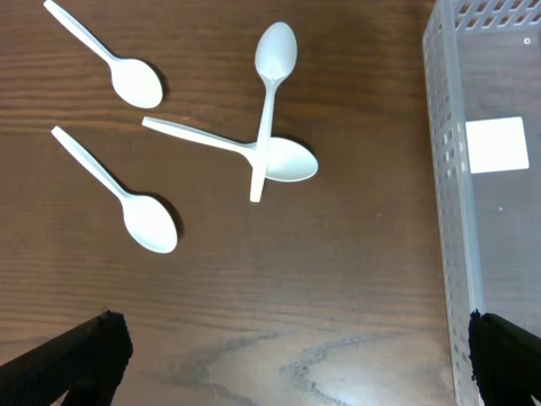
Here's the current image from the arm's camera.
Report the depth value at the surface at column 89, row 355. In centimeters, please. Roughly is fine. around 8 cm
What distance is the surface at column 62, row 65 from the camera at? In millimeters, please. around 361 mm
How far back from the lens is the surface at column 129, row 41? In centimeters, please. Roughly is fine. around 35 cm
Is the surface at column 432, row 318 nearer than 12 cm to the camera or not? no
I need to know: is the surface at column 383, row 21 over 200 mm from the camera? yes
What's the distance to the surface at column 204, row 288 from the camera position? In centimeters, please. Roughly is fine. around 33 cm
